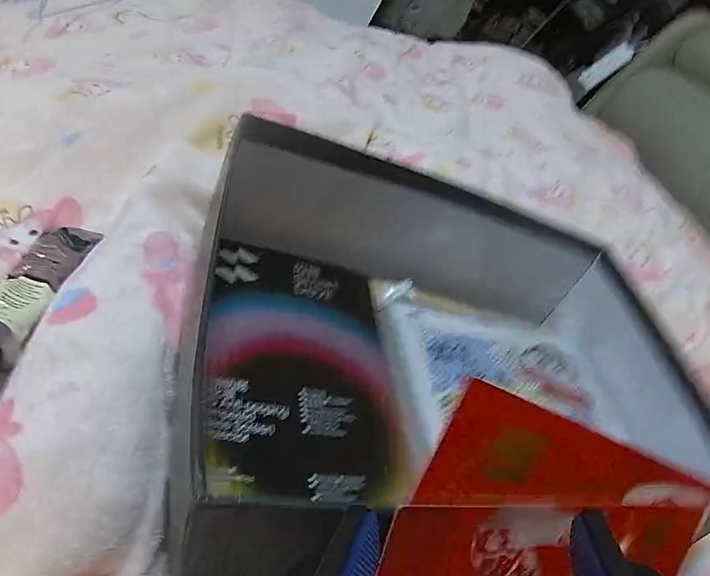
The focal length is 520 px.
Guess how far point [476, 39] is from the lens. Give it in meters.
Maybe 1.861 m.
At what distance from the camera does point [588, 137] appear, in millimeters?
941 mm.
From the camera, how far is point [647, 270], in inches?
22.5 in from the camera.
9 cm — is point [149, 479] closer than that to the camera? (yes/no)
No
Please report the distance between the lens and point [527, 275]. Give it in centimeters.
About 38.6 cm from the camera.
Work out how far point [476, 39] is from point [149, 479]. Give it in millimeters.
Estimated: 2052 mm.
